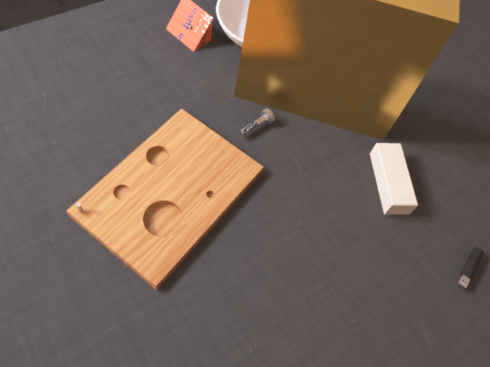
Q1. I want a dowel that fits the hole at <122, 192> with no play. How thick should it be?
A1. 2 cm

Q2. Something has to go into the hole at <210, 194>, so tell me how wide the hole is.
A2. 1 cm

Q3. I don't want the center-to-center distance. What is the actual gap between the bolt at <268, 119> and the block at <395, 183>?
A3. 12 cm

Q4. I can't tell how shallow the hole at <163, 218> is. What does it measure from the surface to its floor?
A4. 1 cm

